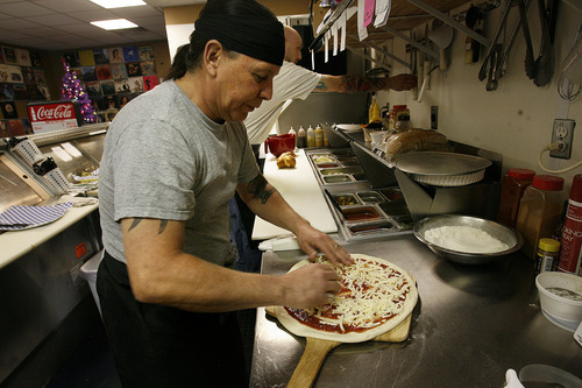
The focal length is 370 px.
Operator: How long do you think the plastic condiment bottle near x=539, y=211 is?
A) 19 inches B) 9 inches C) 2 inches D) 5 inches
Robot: B
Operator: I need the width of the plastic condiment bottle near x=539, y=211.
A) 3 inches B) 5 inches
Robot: B
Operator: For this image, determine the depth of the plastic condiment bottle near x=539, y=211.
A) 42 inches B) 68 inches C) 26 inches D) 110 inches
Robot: A
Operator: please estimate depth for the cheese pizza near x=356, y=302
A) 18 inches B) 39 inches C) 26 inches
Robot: B
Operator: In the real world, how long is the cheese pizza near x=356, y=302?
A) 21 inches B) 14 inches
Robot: B
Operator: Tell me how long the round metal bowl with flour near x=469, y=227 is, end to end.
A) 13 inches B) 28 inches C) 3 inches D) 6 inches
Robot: A
